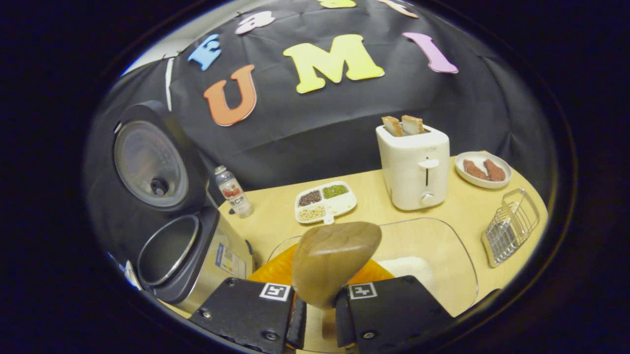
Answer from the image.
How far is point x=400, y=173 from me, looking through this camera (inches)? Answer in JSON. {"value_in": 9.9}
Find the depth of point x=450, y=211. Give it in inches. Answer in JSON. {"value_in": 9.2}
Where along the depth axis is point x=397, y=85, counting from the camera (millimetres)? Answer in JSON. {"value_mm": 437}
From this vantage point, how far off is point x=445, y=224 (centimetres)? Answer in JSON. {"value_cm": 21.5}
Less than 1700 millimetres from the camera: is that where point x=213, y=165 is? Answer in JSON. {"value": true}
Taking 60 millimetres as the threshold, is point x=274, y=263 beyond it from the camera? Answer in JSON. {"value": true}
